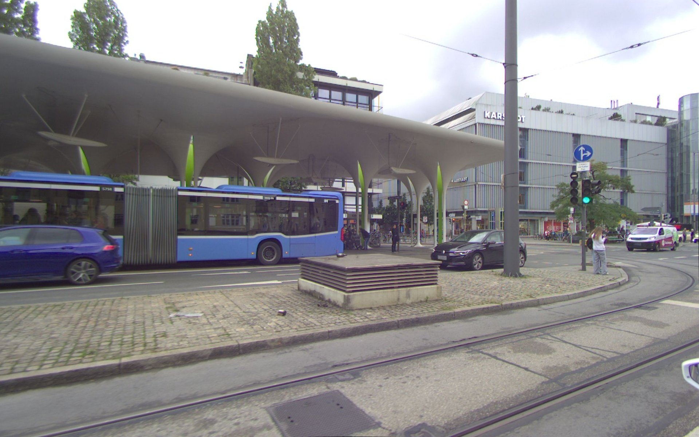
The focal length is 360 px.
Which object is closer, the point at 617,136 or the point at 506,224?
the point at 506,224

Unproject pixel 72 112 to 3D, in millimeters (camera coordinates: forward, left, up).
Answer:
(17020, 13264, 4949)

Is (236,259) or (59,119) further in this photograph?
(59,119)

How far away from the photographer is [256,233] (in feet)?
46.2

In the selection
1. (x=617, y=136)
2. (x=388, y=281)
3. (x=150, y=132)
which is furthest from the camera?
(x=617, y=136)

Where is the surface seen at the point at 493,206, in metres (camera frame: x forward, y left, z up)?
(52.59, -20.70, 2.03)

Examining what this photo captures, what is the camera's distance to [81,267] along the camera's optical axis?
880 centimetres

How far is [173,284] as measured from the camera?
324 inches

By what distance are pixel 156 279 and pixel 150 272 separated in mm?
1937

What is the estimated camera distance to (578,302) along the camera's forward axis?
698 centimetres

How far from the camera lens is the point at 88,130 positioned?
19865 mm

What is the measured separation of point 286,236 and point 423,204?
48.4 meters

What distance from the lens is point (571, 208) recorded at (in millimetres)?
37661

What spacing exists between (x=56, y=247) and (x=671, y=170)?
3734 inches

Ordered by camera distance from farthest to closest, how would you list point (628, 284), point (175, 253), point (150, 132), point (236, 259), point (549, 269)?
point (150, 132), point (236, 259), point (175, 253), point (549, 269), point (628, 284)

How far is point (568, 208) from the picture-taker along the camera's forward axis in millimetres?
37794

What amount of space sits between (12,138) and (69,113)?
876 cm

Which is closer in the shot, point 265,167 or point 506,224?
point 506,224

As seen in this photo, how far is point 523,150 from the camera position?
199 ft

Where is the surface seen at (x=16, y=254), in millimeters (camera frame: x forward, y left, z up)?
(8142, 7624, -716)

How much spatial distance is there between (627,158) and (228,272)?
7947 centimetres

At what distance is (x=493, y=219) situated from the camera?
52.5 m

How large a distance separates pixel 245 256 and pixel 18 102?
11.6 metres
